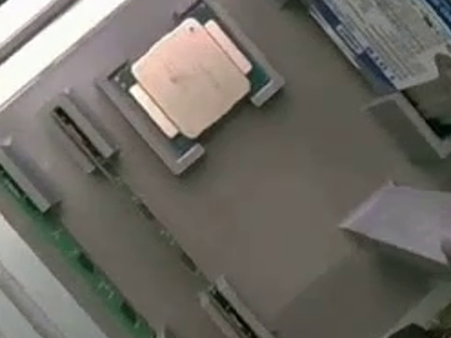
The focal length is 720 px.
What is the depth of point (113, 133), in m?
0.330
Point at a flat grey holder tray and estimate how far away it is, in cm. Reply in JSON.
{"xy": [326, 191], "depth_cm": 33.4}
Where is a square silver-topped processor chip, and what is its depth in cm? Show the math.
Location: (191, 77)
Edge pixels: (154, 43), (218, 120)
Size in the image = √((218 − 154)² + (120 − 43)²) = 100 px
Actual size ≈ 4.4 cm
Distance from the camera = focal length × actual size ÷ size in the image = 720 × 4.4 ÷ 100 = 31.7 cm
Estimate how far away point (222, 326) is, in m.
0.310
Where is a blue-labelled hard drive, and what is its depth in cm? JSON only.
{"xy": [399, 11], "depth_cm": 24.8}
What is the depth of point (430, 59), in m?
0.254
